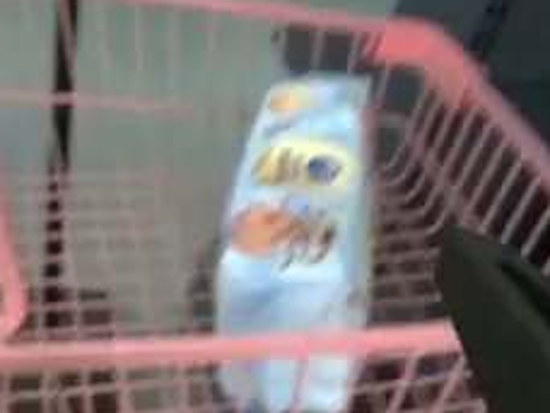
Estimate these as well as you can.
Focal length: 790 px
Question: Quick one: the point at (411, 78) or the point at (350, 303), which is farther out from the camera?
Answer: The farther one is the point at (411, 78).

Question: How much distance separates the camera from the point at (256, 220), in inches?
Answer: Maybe 18.0 inches.

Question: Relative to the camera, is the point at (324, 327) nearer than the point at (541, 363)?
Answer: nope

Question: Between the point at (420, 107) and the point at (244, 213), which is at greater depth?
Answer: The point at (420, 107) lies farther out.

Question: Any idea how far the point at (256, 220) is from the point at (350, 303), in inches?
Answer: Somewhere around 2.7 inches.

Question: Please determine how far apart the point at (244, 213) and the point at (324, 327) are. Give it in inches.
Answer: My estimate is 3.2 inches.

